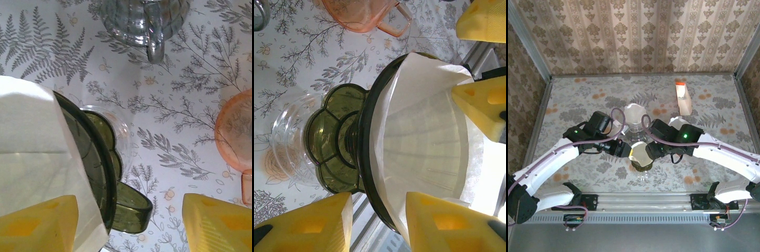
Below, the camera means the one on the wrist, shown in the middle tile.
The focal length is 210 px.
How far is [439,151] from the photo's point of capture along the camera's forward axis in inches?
6.05

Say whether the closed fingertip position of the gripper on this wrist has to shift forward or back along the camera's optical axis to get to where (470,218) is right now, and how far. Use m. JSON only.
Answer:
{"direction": "back", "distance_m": 0.028}

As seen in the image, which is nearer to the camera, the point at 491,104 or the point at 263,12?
the point at 491,104

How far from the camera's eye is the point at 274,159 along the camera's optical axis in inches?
8.70

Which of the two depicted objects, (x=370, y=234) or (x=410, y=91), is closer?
(x=410, y=91)

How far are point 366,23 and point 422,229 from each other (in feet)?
1.00

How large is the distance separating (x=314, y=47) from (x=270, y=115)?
3.99 inches

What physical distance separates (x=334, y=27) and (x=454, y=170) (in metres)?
0.24

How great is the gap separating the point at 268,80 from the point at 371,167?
19.1 centimetres

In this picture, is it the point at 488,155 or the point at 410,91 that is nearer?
the point at 410,91

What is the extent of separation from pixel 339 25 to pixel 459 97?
0.23 meters

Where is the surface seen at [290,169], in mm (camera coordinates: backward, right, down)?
(-232, -103, 50)

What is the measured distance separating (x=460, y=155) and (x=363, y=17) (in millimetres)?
251

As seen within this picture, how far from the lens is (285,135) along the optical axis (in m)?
0.23

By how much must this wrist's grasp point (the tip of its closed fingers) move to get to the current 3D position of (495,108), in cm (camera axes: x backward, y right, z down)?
(-1.2, 6.0, -4.4)

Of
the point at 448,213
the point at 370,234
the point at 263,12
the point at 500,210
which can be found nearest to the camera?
the point at 448,213

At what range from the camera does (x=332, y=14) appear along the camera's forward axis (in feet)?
0.89

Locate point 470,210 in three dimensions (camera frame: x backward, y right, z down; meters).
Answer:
(-0.070, 0.031, 0.029)

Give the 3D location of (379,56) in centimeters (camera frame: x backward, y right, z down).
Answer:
(-32.7, -0.1, -11.1)

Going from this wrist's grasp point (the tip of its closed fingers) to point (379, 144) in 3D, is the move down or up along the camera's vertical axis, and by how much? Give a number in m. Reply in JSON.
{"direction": "up", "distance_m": 0.027}

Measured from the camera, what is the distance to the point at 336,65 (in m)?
0.28

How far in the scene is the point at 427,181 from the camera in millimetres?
147

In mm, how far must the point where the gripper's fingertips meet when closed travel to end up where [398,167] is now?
50

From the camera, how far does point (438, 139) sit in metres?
0.15

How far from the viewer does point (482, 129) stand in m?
0.12

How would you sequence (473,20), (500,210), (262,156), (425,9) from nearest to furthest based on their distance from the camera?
(473,20)
(262,156)
(425,9)
(500,210)

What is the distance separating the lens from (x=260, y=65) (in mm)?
215
